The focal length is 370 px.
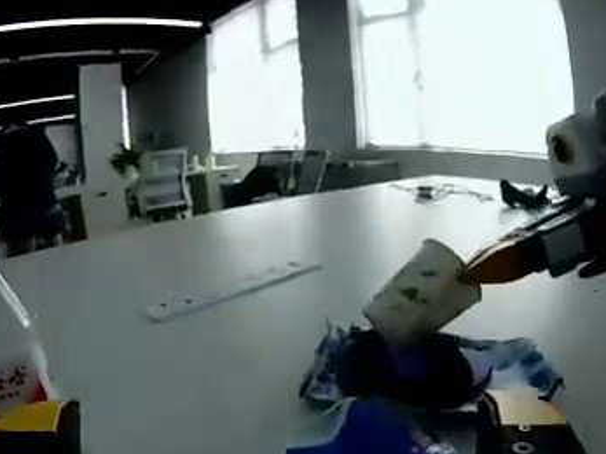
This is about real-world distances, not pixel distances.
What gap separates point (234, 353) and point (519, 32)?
255.6 cm

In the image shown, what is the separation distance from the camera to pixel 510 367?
0.912ft

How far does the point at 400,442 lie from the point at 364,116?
2956 millimetres

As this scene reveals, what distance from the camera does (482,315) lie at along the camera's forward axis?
39.6cm

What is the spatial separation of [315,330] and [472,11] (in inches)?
103.60

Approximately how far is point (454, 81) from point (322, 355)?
8.330ft

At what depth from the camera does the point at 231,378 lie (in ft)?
1.004

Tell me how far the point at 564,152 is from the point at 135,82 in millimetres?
6512

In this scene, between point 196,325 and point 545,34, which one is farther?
point 545,34

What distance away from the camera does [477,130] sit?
7.432 ft

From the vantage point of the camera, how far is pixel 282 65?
3526 mm

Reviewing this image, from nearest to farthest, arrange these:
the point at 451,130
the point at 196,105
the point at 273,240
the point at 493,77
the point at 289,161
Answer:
the point at 273,240 < the point at 493,77 < the point at 451,130 < the point at 289,161 < the point at 196,105

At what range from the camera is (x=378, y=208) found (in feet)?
3.482

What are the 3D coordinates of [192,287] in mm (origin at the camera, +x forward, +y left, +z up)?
(523, 161, -88)

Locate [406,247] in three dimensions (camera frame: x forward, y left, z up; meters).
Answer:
(0.683, -0.196, -0.036)

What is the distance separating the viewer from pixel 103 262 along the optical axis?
65.1 centimetres

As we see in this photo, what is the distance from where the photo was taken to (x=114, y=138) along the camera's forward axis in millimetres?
4938

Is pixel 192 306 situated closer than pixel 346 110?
Yes

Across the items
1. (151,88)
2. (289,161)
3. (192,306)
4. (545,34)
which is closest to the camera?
(192,306)

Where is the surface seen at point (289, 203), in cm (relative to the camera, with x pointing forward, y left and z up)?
(117.6, 4.3, 7.5)

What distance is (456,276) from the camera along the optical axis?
25.6 cm

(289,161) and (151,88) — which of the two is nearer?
(289,161)

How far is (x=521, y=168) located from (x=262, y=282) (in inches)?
84.27
